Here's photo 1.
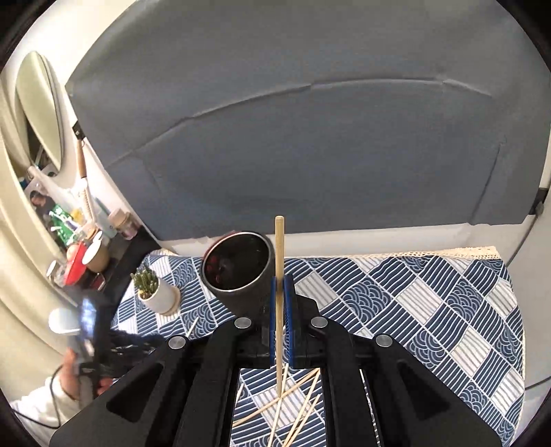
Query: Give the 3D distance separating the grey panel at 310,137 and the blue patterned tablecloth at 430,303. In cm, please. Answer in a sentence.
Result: The estimated distance from the blue patterned tablecloth at 430,303 to the grey panel at 310,137 is 35.4 centimeters.
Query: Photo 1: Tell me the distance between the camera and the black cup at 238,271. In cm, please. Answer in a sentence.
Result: From the look of it, the black cup at 238,271 is 34.2 centimeters from the camera.
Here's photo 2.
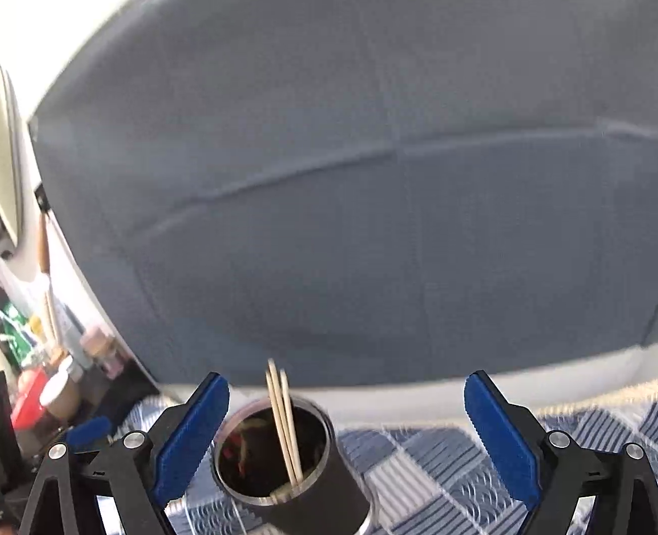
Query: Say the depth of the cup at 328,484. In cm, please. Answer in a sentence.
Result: The z-distance from the camera to the cup at 328,484 is 18.3 centimeters.
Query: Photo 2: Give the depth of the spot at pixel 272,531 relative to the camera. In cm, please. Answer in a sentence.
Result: The spot at pixel 272,531 appears at a camera distance of 25.9 centimeters.
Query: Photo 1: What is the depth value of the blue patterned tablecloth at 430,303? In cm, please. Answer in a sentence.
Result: The blue patterned tablecloth at 430,303 lies at roughly 28.3 centimeters from the camera.
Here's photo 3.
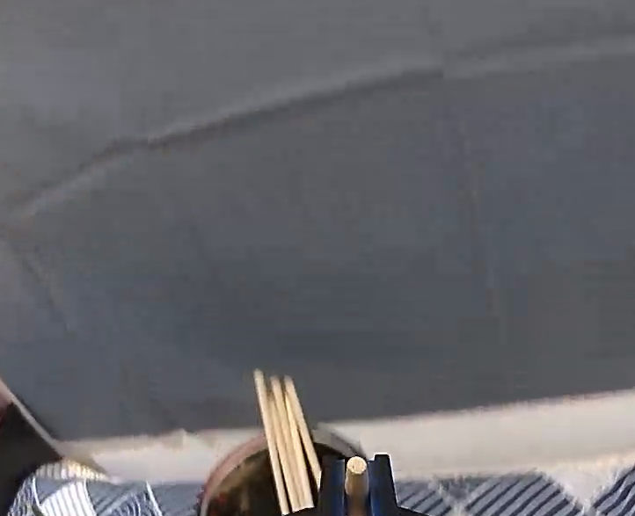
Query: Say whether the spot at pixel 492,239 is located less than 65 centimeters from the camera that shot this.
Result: yes
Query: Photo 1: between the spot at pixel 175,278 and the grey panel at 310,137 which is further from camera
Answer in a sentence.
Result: In terms of distance to the camera, between the spot at pixel 175,278 and the grey panel at 310,137 the larger belongs to the spot at pixel 175,278.
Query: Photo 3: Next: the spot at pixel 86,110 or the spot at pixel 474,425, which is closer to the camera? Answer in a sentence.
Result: Of the spot at pixel 86,110 and the spot at pixel 474,425, the lower depth value goes to the spot at pixel 86,110.
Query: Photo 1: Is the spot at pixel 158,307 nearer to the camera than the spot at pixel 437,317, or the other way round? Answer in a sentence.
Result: Comparing how far the spot at pixel 437,317 and the spot at pixel 158,307 are from the camera, the nearer is the spot at pixel 437,317.
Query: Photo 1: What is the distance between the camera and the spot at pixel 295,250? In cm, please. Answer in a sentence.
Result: The distance from the camera to the spot at pixel 295,250 is 48.0 centimeters.
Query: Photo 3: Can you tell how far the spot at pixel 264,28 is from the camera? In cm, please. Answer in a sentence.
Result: The estimated depth of the spot at pixel 264,28 from the camera is 31.3 centimeters.
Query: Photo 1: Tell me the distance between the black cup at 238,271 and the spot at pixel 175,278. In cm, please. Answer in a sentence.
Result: The actual distance between the black cup at 238,271 and the spot at pixel 175,278 is close to 26.1 centimeters.
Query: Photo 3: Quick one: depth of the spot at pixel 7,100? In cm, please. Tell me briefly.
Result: The spot at pixel 7,100 sits 36.8 centimeters from the camera.
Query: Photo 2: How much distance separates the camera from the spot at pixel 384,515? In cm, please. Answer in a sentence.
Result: The spot at pixel 384,515 has a depth from the camera of 25.2 centimeters.
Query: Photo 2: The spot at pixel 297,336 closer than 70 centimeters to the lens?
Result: yes
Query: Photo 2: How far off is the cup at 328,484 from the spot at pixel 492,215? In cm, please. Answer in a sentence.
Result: The real-world distance between the spot at pixel 492,215 and the cup at 328,484 is approximately 26.8 centimeters.
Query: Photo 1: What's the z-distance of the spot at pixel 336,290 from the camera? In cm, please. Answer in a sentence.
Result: The spot at pixel 336,290 is at a depth of 36.8 centimeters.
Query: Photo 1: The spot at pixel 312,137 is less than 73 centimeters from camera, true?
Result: yes
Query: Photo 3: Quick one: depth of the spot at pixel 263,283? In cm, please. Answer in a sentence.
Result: From the lens, the spot at pixel 263,283 is about 42.1 centimeters away.
